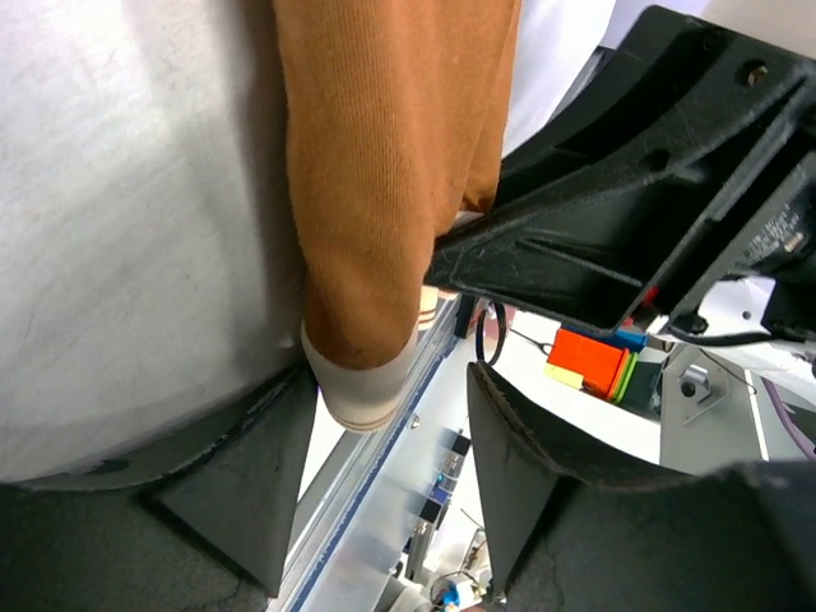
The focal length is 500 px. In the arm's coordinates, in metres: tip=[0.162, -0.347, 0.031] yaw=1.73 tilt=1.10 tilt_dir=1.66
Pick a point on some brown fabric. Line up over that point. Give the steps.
Brown fabric: pixel (398, 83)
Going straight down, the gripper lands at: (325, 340)
Error right in the image: about 0.011 m
Error up in the image: about 0.083 m
Image right, in the arm's axes = (cos(yaw), sin(yaw)) = (cos(1.73), sin(1.73)) = (-0.159, 0.987)
Image up, in the arm's axes = (-sin(yaw), cos(yaw)) = (-0.987, -0.159)
Move = error right * image right + error up * image up = 0.011 * (-0.159, 0.987) + 0.083 * (-0.987, -0.159) = (-0.084, -0.002) m
Target = tip + move = (0.162, -0.347) + (-0.084, -0.002) = (0.078, -0.349) m
Length of the move = sqrt((-0.084)^2 + (-0.002)^2) = 0.084 m
Lined up before the move (within 0.02 m)? 0.084 >= 0.02, so no
